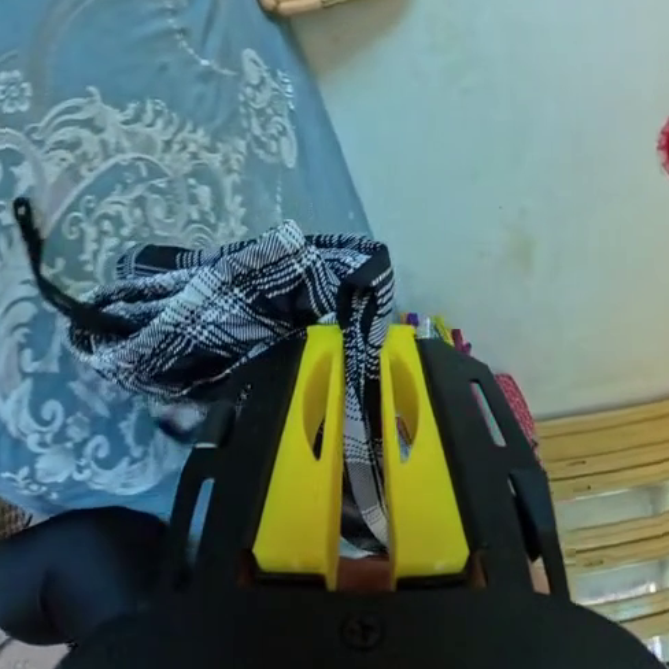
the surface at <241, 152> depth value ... 80 centimeters
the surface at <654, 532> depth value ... 175 centimeters
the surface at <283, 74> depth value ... 102 centimeters
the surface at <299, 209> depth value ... 104 centimeters
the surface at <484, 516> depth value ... 7 centimeters
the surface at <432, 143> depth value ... 136 centimeters
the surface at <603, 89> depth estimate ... 104 centimeters
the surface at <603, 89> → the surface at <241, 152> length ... 134 centimeters
